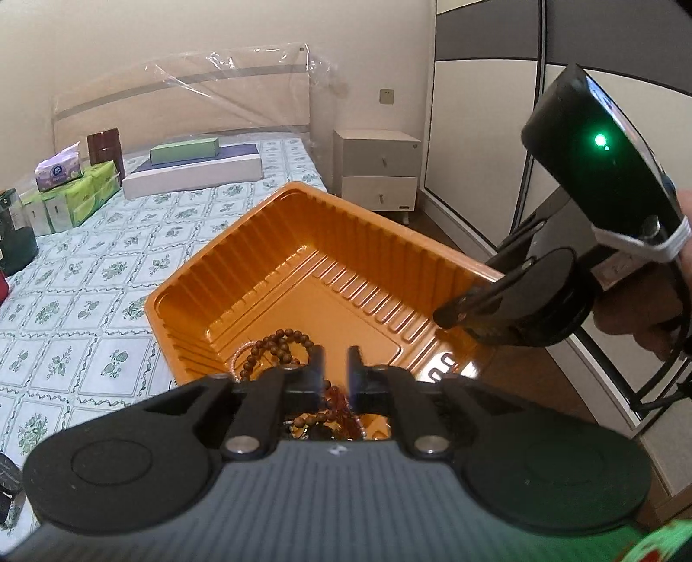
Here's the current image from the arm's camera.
From this vantage point, how far off is pixel (430, 131)? Answer: About 1675 millimeters.
Of pixel (184, 80) and pixel (394, 288), which lies nearer to the camera? Answer: Pixel (394, 288) is the nearer one.
If I drew a straight line from pixel (184, 80) to pixel (92, 141), how long would it be? Answer: 854 millimeters or so.
